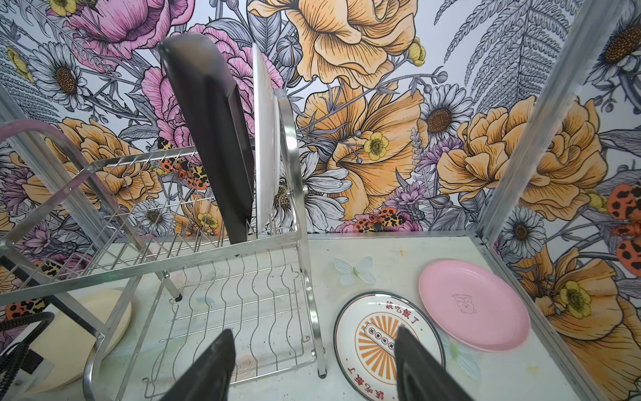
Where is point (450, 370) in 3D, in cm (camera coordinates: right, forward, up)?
(24.5, 40.1, -26.4)

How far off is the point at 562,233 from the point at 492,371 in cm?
30.8

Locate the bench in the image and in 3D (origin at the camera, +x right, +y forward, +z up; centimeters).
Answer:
[519, 365], at (36.9, 40.0, -25.5)

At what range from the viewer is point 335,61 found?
45.6 cm

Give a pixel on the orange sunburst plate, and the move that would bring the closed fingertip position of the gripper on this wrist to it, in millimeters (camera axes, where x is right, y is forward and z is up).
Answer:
(381, 336), offset (135, 352, -181)

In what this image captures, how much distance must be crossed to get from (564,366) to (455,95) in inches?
20.61

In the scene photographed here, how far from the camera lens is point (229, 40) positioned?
1.461 feet

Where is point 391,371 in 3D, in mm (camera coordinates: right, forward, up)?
(138, 399, -265)

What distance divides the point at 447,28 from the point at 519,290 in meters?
0.58

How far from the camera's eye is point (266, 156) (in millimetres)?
202

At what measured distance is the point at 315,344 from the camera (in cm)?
34.5

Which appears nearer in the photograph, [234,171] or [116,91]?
[234,171]

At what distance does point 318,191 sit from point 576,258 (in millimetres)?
555

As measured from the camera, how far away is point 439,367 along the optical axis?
68 mm

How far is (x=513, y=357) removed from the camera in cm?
41.0

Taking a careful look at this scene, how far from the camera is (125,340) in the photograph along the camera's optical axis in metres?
0.48

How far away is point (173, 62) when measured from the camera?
14.7 cm

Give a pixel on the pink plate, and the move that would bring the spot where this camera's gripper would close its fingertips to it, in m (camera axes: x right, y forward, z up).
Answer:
[474, 304], offset (0.348, 0.388, -0.136)

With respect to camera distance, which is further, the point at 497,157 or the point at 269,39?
the point at 497,157
